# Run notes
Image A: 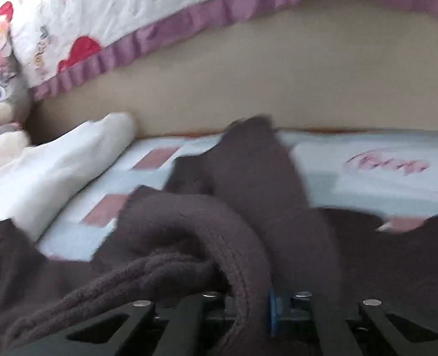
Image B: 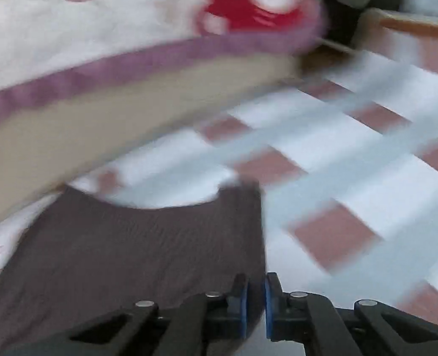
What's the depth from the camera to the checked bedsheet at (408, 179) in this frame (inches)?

about 13.0 inches

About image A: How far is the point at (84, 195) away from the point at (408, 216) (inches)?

about 19.3 inches

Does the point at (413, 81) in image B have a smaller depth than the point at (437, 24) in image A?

no

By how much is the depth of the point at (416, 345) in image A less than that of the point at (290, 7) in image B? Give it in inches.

16.1 inches

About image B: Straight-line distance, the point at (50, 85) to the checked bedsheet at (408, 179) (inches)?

about 19.9 inches

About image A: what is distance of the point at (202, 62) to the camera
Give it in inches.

about 18.4 inches

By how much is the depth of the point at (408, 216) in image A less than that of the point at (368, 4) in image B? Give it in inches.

9.0 inches

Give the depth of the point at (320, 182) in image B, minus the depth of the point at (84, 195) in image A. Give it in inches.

-6.6 inches

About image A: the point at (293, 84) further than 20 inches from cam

no

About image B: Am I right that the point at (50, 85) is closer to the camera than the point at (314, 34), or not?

yes

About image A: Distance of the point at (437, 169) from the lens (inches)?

about 11.6 inches

